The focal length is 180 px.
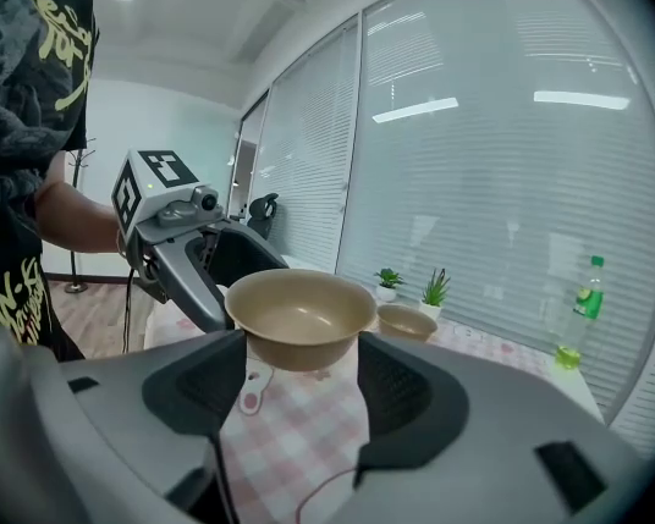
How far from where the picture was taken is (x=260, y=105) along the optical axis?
1.59 m

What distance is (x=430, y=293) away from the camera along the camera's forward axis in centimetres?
45.4

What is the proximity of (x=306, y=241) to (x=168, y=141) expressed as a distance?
7.352 feet

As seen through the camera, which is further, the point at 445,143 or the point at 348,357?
the point at 445,143

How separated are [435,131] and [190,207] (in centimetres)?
71.4

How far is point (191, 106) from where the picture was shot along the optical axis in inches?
56.99

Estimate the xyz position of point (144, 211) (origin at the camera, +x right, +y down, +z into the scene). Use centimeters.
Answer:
(-15.0, -3.9, 10.5)

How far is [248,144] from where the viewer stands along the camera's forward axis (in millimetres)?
2038

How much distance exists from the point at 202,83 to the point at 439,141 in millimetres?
2899

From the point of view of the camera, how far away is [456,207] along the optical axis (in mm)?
488

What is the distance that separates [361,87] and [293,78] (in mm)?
859

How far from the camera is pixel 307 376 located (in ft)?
0.75

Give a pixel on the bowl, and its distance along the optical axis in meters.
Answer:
(301, 316), 0.141 meters

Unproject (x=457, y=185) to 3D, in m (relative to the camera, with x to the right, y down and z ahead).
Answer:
(0.397, -0.220, 0.475)

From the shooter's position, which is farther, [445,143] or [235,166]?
[235,166]

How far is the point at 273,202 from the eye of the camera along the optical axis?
1.11 metres

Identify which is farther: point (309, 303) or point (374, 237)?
point (374, 237)

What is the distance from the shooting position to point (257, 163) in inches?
56.37
